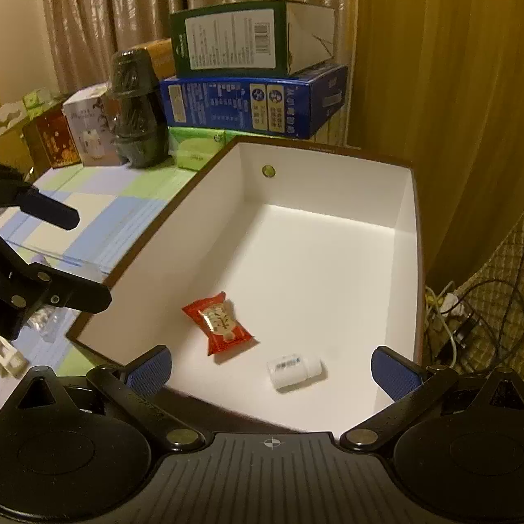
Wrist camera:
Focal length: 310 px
The red snack packet is staying where it is; to get the dark wrapped jar there, must it go farther from the camera or closer to it?
Answer: Closer.
Would the small white bottle turn out narrow enough for fingers spreading to 10 mm?
Answer: No.
Move the dark wrapped jar, not the camera: which way, horizontally, gets it centred in the image?
Answer: Right.
Direction check: does moving the dark wrapped jar to the red snack packet mean going left or right in the image?
Answer: Right.
Across the image, toward the small white bottle, which way does the dark wrapped jar need to go? Left or right?
Answer: Right.
If you start at the dark wrapped jar and move toward the small white bottle in the picture, do you go down or up?
Answer: Down.
